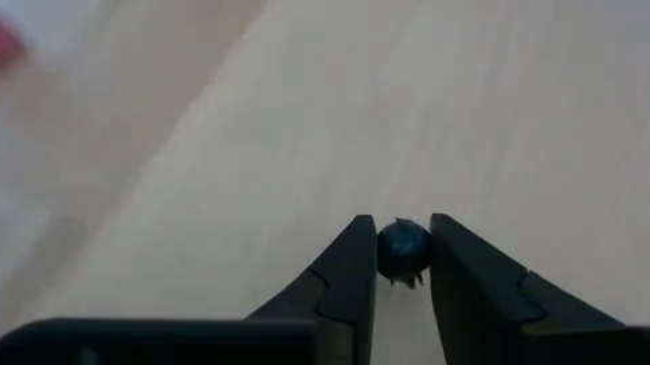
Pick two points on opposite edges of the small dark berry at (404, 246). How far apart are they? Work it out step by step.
True size ≈ 1.5 cm
Edges: (404, 219), (404, 283)
Size in the image = 283 - 219 = 64 px
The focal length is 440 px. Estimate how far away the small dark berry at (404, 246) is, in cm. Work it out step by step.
Distance = focal length · true size / size in the image = 440 · 1.5 / 64 = 10.3 cm
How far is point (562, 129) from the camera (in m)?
0.15
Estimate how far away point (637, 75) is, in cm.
16.0
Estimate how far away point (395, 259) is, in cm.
9.8
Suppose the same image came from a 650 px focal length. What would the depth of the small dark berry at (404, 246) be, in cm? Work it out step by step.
Distance = focal length · true size / size in the image = 650 · 1.5 / 64 = 15.2 cm
